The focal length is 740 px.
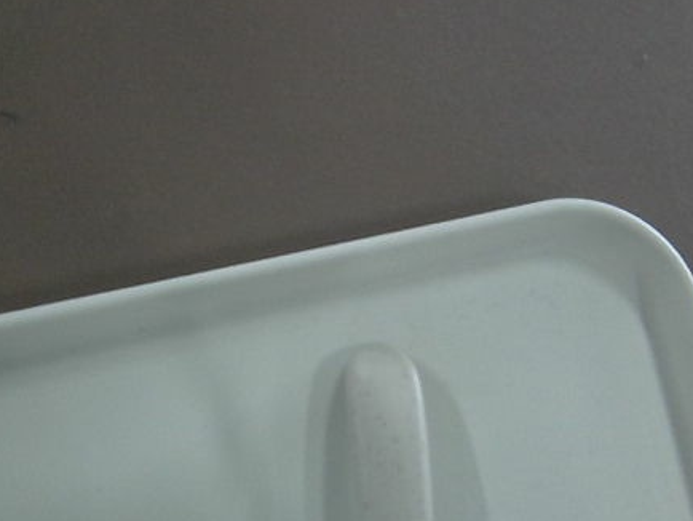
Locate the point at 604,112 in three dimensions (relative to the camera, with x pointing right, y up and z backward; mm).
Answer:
(68, 39, -199)

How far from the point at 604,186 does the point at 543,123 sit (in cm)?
2.3

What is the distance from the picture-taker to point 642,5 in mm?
206

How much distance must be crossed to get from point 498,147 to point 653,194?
0.04m

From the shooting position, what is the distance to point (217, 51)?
0.613 feet

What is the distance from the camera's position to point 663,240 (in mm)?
181

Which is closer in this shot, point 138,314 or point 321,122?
point 138,314

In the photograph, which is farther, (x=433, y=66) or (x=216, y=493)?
(x=433, y=66)

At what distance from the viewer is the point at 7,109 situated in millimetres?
177

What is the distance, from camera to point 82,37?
0.599 ft

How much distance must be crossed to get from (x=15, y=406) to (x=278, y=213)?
2.93 inches

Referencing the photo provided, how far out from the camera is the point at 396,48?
194 millimetres

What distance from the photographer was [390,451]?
174 millimetres

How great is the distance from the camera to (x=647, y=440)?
0.18 m

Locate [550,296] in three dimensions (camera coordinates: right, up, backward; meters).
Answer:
(0.051, -0.009, -0.186)

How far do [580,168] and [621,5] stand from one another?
4.8 centimetres

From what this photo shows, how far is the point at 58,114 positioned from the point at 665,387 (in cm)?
16.3

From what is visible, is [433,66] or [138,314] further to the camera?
[433,66]

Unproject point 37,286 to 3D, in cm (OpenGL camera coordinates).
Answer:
(-7.1, -0.6, -17.1)

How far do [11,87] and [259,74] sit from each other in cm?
5.8

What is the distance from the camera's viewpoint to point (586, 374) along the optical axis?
18.4cm
